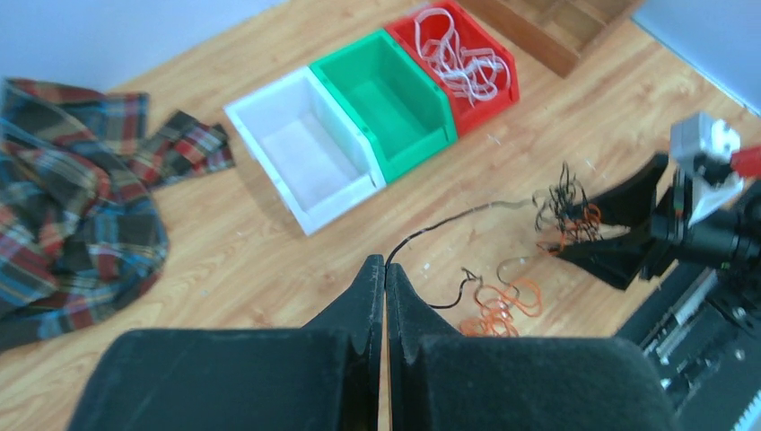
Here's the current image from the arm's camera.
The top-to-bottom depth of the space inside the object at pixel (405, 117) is 7.6cm.
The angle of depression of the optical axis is 68 deg.
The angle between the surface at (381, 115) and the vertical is 89 deg.
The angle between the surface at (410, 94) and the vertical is 2 deg.
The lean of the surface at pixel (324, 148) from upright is 87 deg.
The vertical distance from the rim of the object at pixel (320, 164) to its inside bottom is 7.6cm.
